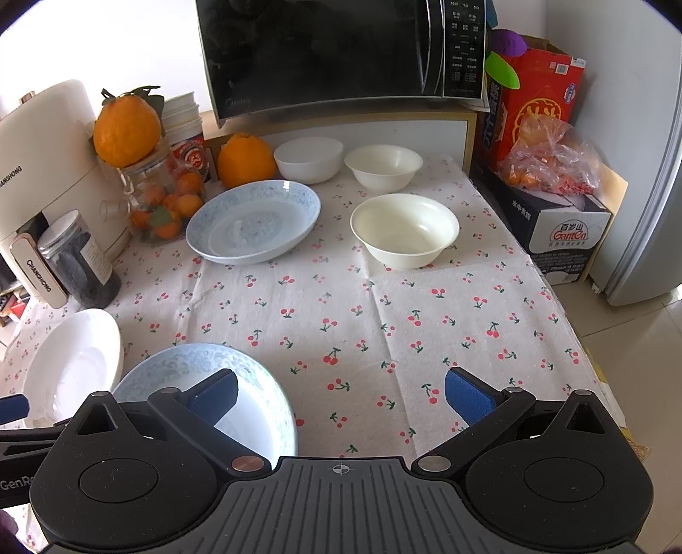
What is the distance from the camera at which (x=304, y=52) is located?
0.370m

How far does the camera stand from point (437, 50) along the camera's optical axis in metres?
0.372

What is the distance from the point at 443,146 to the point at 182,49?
550 mm

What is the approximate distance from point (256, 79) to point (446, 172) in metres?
0.337

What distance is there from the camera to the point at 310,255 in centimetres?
36.0

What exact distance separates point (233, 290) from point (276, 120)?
1.141 feet

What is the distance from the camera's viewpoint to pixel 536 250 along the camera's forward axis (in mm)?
611

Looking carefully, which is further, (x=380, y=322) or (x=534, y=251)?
(x=534, y=251)

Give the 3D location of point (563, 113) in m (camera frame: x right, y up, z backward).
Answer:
(0.541, 0.442, -0.542)

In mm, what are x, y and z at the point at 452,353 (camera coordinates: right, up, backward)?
(95, -51, -261)

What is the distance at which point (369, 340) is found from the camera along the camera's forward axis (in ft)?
0.908

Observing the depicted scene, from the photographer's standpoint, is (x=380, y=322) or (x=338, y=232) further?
(x=338, y=232)

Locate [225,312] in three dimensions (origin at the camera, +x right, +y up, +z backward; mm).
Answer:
(-119, -19, -309)

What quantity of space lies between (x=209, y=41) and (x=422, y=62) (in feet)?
1.080

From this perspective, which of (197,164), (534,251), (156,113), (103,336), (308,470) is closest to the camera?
(308,470)

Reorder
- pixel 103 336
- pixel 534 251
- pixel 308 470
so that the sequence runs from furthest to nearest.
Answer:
pixel 534 251 > pixel 103 336 > pixel 308 470

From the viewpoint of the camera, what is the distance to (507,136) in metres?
0.602

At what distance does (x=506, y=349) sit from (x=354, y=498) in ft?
0.840

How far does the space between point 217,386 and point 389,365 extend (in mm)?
174

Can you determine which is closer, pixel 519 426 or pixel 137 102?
pixel 519 426

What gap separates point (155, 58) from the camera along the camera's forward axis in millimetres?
407

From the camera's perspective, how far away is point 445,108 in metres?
0.509

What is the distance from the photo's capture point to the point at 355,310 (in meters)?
0.302
